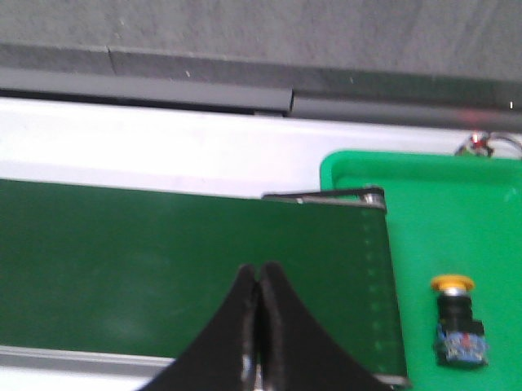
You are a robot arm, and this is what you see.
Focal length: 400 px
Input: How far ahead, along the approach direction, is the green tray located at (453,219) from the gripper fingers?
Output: 314mm.
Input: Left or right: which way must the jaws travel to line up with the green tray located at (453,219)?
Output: Right.
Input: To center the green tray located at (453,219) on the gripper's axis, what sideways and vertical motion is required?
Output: Right: 213mm, down: 123mm.
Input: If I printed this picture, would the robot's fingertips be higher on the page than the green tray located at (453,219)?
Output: No.
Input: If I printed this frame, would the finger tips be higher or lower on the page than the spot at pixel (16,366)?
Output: Higher.
